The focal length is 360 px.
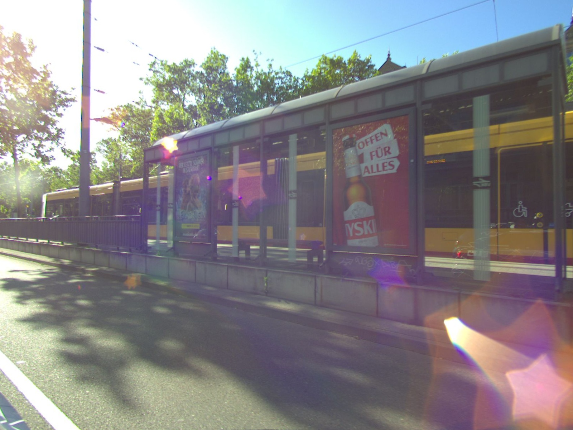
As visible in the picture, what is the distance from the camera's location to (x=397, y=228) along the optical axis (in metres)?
4.78

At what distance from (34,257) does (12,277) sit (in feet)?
15.3

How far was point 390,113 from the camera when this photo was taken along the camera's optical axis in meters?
4.86

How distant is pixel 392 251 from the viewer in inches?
189

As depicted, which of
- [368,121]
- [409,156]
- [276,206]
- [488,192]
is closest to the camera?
[488,192]

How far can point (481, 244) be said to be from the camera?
4.18 metres

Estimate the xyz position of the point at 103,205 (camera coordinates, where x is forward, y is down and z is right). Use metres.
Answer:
(18.73, -0.52, -9.83)

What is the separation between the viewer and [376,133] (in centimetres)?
496

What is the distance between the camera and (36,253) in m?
13.0

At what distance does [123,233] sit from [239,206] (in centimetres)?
455

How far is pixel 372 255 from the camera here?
495 centimetres

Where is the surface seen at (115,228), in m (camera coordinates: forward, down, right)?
(9.76, 0.35, -4.76)

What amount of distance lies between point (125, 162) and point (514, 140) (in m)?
50.4

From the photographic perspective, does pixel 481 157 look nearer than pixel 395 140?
Yes

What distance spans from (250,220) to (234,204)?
4950 mm

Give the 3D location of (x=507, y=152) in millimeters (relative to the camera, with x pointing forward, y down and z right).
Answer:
(7218, -1198, 4330)

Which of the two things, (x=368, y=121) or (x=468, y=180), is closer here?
(x=468, y=180)

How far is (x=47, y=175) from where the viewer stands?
7519 cm

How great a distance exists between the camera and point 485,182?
418 centimetres

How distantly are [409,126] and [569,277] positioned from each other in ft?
8.28

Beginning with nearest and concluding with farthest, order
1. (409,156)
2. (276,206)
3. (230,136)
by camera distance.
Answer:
(409,156) → (230,136) → (276,206)

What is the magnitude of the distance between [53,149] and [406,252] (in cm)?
1979

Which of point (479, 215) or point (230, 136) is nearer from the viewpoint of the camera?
point (479, 215)
